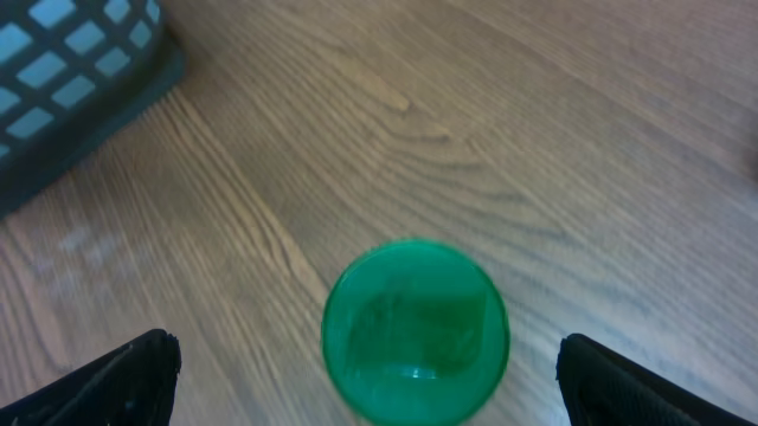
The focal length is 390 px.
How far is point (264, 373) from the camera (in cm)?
22.0
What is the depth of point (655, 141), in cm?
22.5
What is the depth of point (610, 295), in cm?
19.9
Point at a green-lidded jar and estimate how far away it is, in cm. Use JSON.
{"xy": [417, 333], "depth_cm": 13.1}
